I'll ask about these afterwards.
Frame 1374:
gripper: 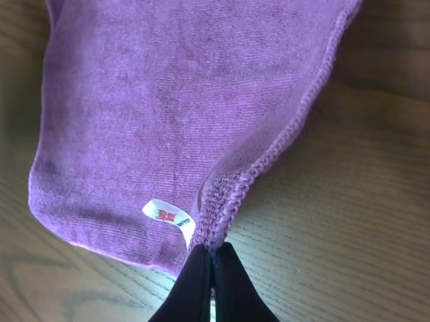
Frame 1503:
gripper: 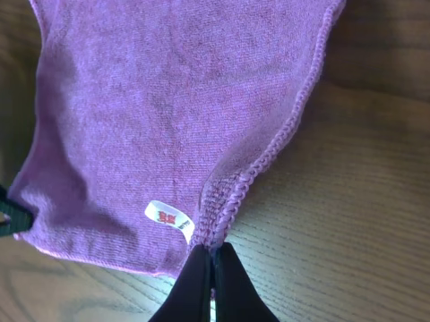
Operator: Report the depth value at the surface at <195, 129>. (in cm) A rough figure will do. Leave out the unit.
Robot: 21
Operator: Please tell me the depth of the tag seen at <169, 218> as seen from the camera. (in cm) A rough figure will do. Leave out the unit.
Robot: 22
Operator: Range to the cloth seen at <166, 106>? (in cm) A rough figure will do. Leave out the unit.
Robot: 22
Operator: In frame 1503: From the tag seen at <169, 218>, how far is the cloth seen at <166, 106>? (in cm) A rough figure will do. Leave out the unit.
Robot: 8
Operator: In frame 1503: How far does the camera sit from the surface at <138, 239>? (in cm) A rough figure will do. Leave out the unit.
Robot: 23
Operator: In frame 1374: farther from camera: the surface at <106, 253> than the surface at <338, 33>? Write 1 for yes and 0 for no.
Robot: 1
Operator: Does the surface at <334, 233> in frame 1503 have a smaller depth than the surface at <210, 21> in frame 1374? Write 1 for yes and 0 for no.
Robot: 1
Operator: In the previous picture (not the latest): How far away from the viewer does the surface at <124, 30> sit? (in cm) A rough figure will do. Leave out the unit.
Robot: 24
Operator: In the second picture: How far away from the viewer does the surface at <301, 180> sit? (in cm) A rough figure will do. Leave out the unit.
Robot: 19
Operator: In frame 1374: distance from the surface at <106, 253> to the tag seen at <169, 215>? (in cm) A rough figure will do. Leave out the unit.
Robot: 6
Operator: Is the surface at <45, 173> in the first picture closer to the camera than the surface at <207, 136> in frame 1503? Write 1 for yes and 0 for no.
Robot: 0
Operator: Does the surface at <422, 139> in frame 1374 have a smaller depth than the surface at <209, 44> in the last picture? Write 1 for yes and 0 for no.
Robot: 1
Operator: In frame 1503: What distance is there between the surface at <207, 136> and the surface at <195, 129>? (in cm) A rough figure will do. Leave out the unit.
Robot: 1
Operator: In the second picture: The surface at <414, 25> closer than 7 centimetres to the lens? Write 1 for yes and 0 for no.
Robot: 0
